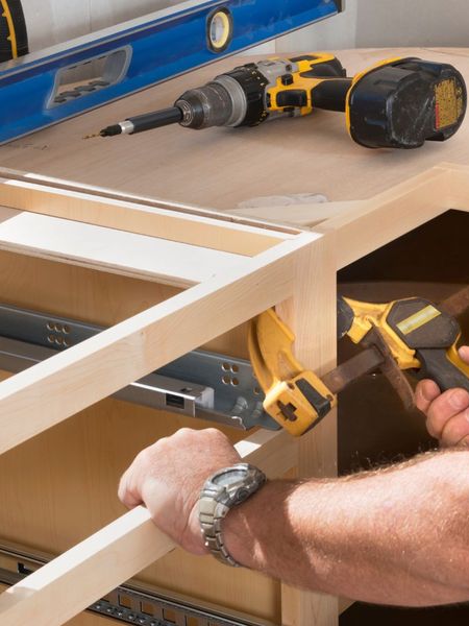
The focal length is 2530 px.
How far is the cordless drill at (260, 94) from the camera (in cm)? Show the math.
Edges: (114, 123), (450, 137)
Actual span ~ 30.0 cm
Apparent span = sqrt((450 - 114)**2 + (137 - 123)**2) = 336 px
Distance from the camera = focal length * actual span / apparent span = 2530 * 30.0 / 336 = 225.9 cm
